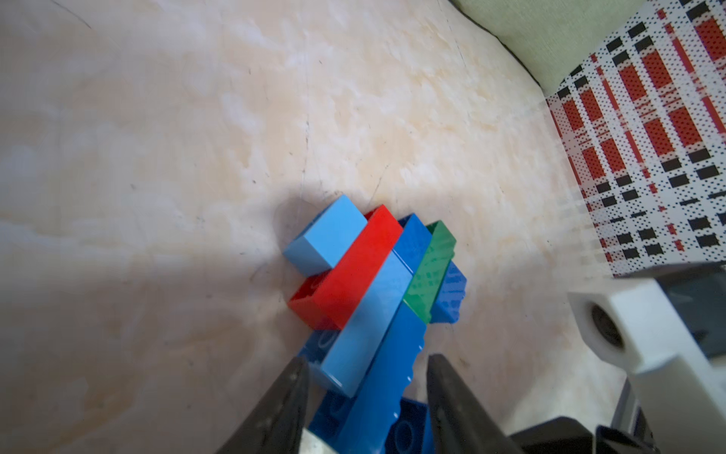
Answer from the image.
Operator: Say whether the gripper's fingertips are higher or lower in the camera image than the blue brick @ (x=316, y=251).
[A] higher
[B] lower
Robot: [B] lower
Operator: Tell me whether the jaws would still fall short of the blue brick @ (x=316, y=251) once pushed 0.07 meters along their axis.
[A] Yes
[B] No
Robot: [B] No
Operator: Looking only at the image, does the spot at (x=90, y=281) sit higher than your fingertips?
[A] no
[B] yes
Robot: [B] yes
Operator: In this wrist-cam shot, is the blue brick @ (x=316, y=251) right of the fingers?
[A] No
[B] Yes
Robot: [A] No
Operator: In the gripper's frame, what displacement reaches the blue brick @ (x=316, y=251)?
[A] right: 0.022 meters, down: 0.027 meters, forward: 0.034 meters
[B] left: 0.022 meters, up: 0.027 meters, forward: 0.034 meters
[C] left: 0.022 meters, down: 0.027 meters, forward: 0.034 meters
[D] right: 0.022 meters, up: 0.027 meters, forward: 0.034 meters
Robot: [B] left: 0.022 meters, up: 0.027 meters, forward: 0.034 meters
